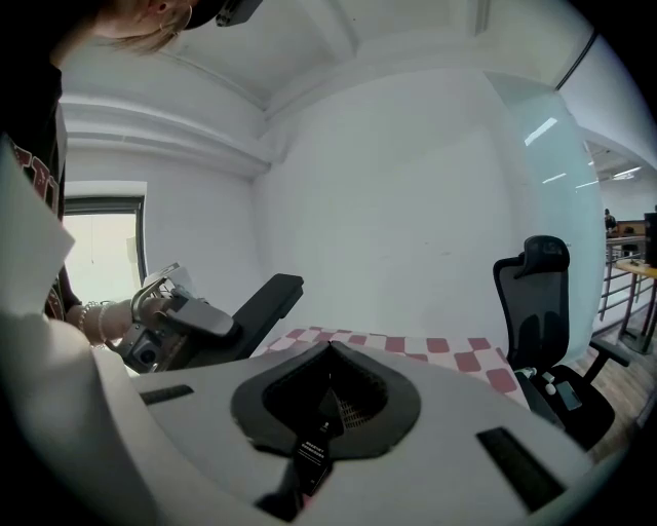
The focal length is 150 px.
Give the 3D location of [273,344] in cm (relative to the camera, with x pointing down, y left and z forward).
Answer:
(33.1, 23.3, 56.5)

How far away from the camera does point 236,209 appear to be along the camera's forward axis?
1.388m

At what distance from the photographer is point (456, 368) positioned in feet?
0.969

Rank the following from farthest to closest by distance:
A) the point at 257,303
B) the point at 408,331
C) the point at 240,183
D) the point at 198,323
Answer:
the point at 240,183 > the point at 408,331 > the point at 257,303 > the point at 198,323

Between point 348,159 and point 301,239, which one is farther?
point 301,239

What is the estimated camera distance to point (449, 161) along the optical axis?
73.4cm

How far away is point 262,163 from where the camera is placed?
1334 millimetres

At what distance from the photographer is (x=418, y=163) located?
32.48 inches

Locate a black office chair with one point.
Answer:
(544, 307)

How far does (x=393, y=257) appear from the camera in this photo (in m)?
0.998

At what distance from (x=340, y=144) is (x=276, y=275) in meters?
1.259

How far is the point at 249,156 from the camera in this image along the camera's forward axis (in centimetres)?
121.7

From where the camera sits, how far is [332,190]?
3.662 ft

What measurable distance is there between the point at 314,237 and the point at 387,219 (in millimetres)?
579

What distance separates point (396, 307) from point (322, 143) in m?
1.403

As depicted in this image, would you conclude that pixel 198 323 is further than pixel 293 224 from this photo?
No

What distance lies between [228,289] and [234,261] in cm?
26.9

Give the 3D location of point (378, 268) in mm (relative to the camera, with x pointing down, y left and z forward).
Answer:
(41, -327, 1056)
